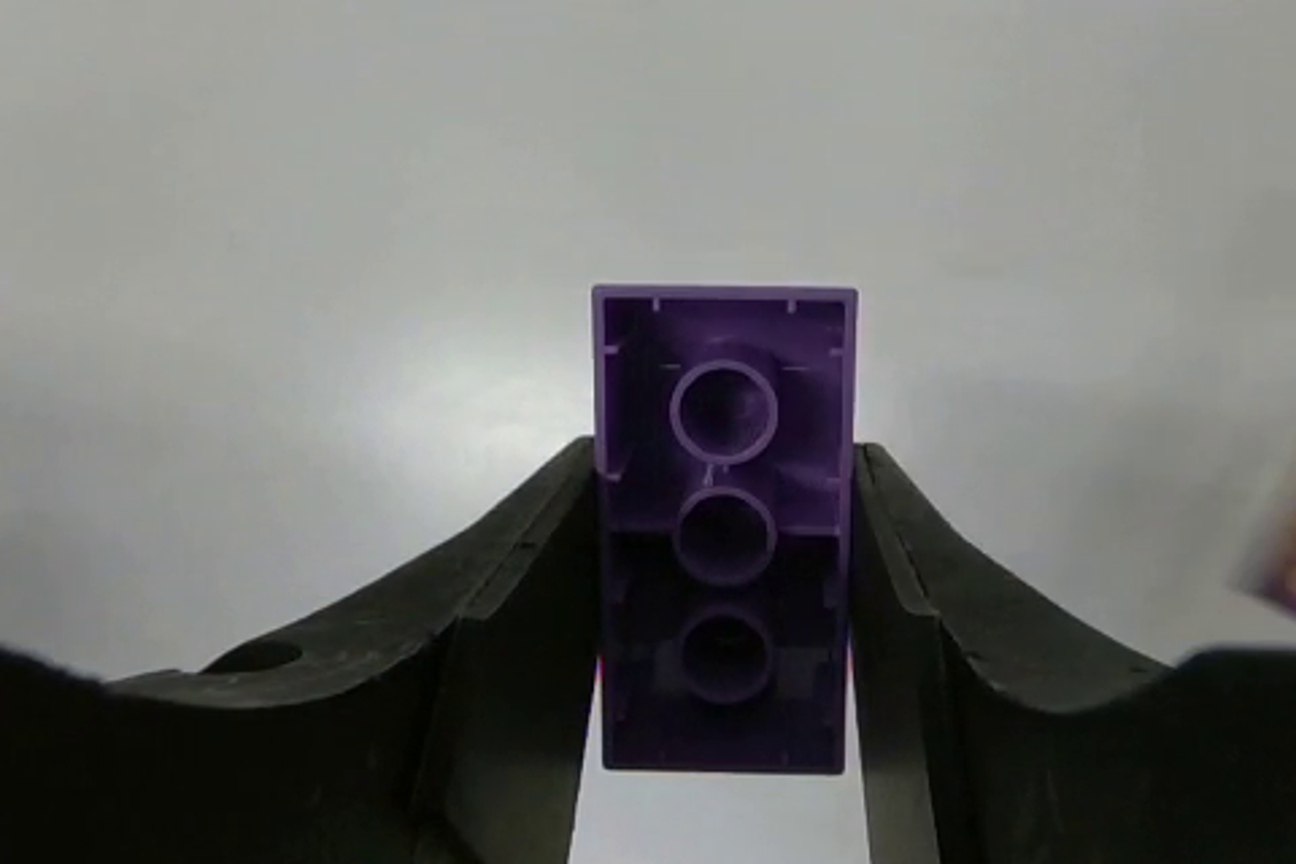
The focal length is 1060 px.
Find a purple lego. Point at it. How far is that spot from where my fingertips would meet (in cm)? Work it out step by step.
Where the fingertips would meet: at (727, 466), depth: about 14.9 cm
Purple lego: at (724, 384), depth: about 13.3 cm
Forward = object depth - fingertip depth = 13.3 - 14.9 = -1.6 cm
Right of the fingertips: about 0.0 cm
Down from the fingertips: about -1.2 cm
Straight-line distance = sqrt(forward^2 + right^2 + down^2) = sqrt((-1.6)^2 + 0.0^2 + (-1.2)^2) = 2.0 cm
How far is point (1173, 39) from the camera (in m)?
0.341
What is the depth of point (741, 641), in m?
0.136
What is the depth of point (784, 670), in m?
0.135
